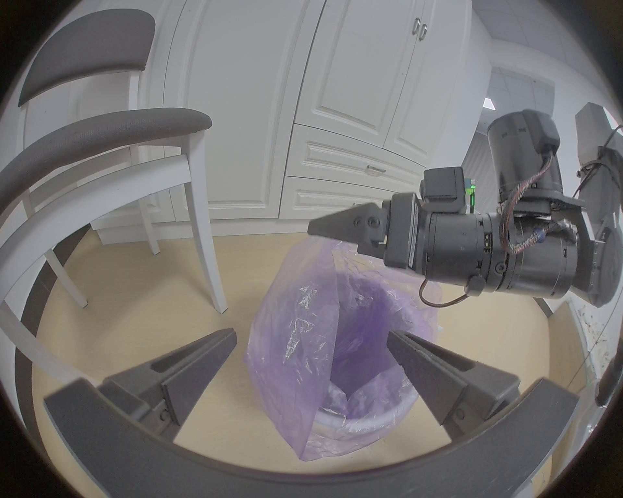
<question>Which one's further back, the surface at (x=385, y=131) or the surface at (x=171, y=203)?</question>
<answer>I think the surface at (x=385, y=131).</answer>
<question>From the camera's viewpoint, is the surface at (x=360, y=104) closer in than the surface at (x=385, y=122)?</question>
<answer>Yes.</answer>
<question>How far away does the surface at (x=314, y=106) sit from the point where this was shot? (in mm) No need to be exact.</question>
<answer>It's roughly 439 mm from the lens.</answer>
